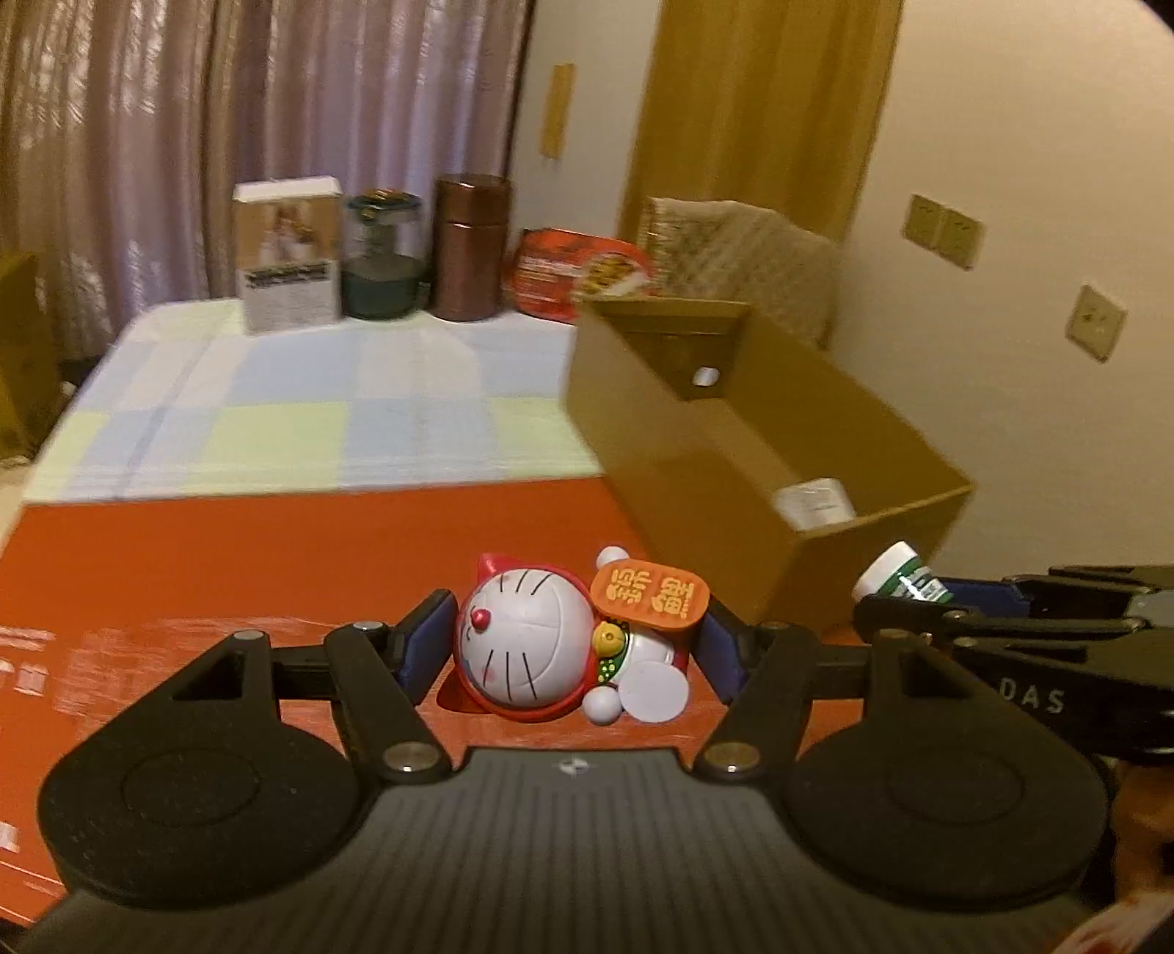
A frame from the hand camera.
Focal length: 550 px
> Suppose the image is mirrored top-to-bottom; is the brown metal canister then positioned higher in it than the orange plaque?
no
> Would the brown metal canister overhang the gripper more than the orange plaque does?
yes
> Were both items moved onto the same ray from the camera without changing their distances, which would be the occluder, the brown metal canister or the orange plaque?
the orange plaque
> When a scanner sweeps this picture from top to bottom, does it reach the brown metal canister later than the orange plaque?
no
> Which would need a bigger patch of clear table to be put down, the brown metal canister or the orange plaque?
the brown metal canister
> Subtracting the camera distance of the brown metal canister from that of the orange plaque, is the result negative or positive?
negative
